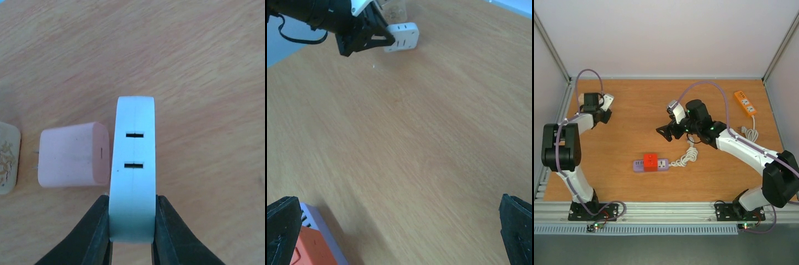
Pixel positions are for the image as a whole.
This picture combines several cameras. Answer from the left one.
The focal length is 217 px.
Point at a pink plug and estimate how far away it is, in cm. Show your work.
Pixel: (72, 155)
Endpoints: (72, 125), (74, 186)
Size in pixels = √((74 − 72)² + (186 − 125)²) = 61 px
Real size ≈ 4.0 cm
Distance = focal length × real size ÷ size in pixels = 217 × 4.0 ÷ 61 = 14.2 cm
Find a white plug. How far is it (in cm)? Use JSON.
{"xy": [131, 143], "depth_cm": 8.5}
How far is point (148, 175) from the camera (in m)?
0.079
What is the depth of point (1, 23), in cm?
23.9
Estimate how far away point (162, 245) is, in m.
0.067
